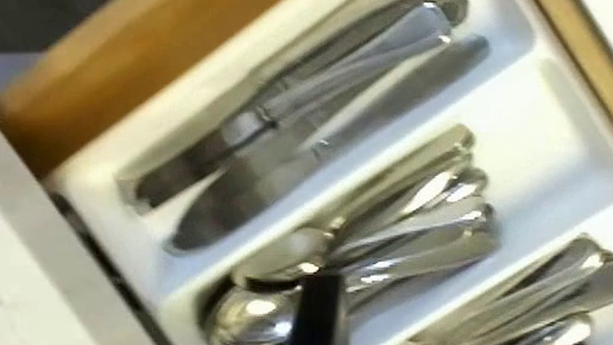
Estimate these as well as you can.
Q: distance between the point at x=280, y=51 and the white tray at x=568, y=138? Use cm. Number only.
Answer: 17.2
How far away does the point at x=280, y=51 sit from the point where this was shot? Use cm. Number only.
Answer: 51.1
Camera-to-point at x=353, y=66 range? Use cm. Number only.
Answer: 50.8
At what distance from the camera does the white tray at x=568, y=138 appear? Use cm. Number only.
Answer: 48.4
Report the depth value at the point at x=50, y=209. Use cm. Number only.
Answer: 42.9
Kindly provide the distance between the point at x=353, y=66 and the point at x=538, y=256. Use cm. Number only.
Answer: 15.2
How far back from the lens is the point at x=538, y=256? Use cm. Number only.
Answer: 46.4
